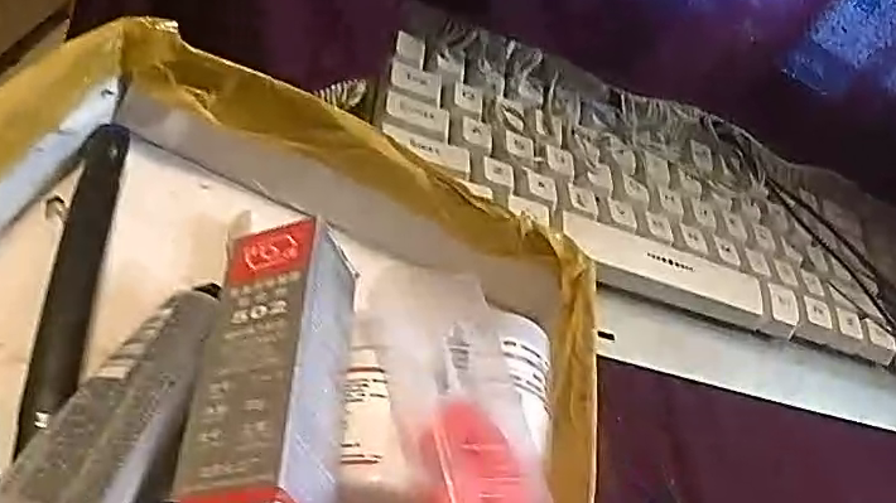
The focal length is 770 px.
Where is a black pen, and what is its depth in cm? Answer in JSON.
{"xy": [76, 272], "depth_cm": 20.4}
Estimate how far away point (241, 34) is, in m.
0.255
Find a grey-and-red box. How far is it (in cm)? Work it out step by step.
Location: (271, 386)
Edge pixels: (195, 393), (341, 405)
Apparent size = √((341 - 195)² + (405 - 393)²) = 146 px
Physical size ≈ 3.4 cm
Distance = focal length × physical size / apparent size = 770 × 3.4 / 146 = 17.9 cm
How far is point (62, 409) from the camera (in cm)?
17.7
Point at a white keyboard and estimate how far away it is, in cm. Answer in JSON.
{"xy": [631, 197], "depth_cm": 32.1}
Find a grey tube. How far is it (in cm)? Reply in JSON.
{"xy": [114, 436], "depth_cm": 15.9}
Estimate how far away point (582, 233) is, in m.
0.296
